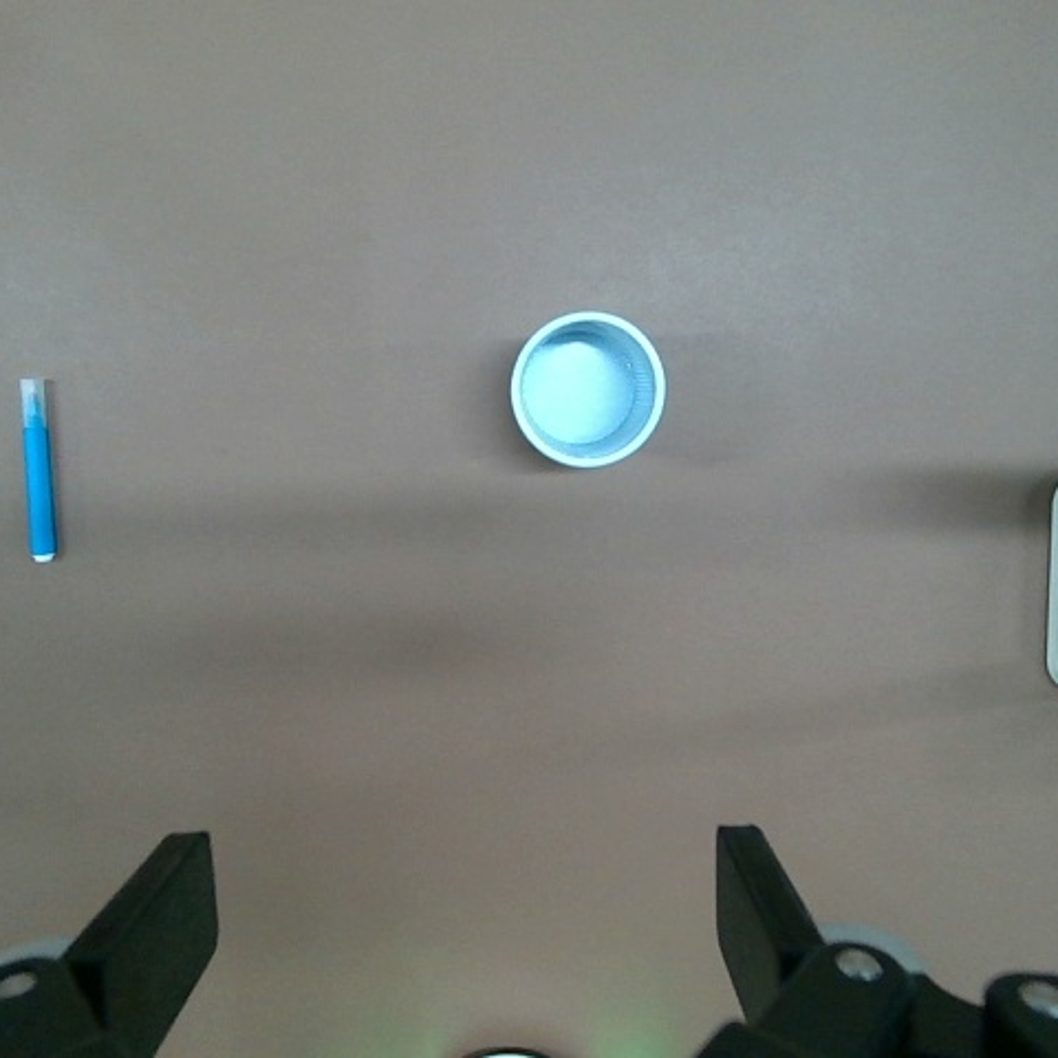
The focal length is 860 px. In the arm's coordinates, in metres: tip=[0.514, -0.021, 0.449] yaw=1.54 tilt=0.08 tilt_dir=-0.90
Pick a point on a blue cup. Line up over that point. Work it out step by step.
Blue cup: pixel (589, 375)
Spot straight below the gripper: (541, 509)
Offset right in the picture ≈ 0.033 m
Offset up in the picture ≈ 0.094 m
Picture right, in the arm's axes = (cos(yaw), sin(yaw)) = (cos(1.54), sin(1.54)) = (0.031, 1.000)
Picture up, in the arm's axes = (-sin(yaw), cos(yaw)) = (-1.000, 0.031)
Move = offset right * picture right + offset up * picture up = 0.033 * (0.031, 1.000) + 0.094 * (-1.000, 0.031) = (-0.093, 0.036) m
Target = tip + move = (0.514, -0.021) + (-0.093, 0.036) = (0.421, 0.015) m
Length of the move = sqrt((-0.093)^2 + 0.036^2) = 0.100 m
Lined up to begin with (within 0.02 m)? 0.100 >= 0.02, so no
